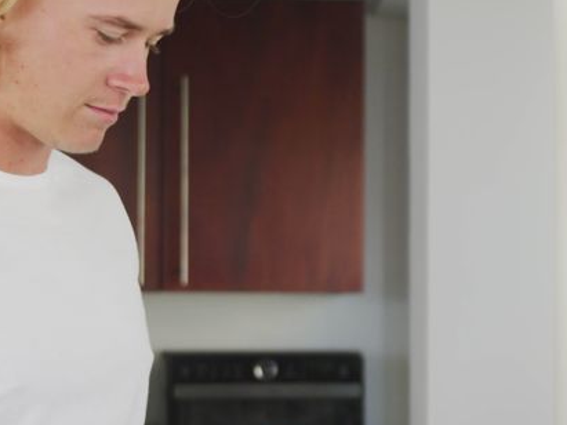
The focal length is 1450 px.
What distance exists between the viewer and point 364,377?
4.52m

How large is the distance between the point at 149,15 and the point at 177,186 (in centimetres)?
285

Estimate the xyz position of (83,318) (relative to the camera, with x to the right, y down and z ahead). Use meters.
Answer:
(-0.18, 0.10, 1.36)

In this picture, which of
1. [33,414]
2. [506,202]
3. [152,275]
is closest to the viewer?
[33,414]

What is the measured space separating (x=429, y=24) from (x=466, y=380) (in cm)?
74

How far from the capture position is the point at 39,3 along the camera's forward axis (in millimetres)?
1346

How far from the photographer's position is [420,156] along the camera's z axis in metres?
3.06

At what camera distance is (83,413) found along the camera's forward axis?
52.7 inches

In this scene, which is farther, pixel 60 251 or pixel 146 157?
pixel 146 157

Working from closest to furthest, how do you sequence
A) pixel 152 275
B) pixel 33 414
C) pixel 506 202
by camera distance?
pixel 33 414, pixel 506 202, pixel 152 275

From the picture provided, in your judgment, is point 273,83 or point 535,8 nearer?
point 535,8

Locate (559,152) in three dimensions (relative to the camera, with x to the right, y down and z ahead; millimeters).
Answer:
(280, -61, 1460)

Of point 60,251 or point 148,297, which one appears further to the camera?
point 148,297

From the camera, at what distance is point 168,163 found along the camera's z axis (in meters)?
4.21

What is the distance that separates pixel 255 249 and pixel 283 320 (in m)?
0.41

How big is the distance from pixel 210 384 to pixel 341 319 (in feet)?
1.82

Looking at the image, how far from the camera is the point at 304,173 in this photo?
14.0ft

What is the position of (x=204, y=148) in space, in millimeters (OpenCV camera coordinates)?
(-223, -183, 4208)

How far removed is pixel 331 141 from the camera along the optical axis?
168 inches

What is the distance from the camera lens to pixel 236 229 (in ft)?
13.9

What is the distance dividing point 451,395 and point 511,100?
0.62 m

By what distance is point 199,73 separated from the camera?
423 centimetres

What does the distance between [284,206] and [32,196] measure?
2.86 m
